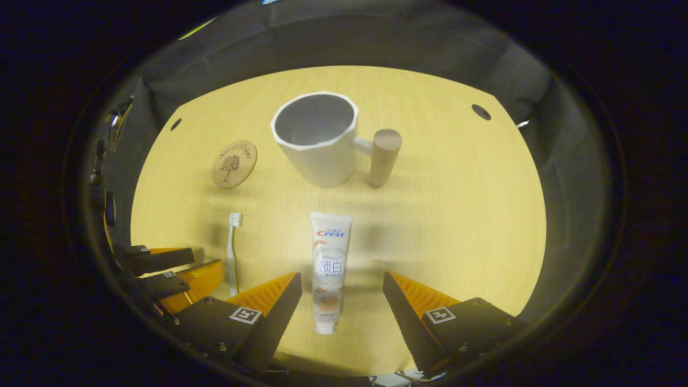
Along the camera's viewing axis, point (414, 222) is 6.0 inches out.
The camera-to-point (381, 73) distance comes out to 8.8 inches.
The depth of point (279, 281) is 4.3 inches.
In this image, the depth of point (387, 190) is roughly 6.4 inches.
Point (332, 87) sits 8.4 inches from the camera.
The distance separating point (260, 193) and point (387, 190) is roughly 5.1 inches.
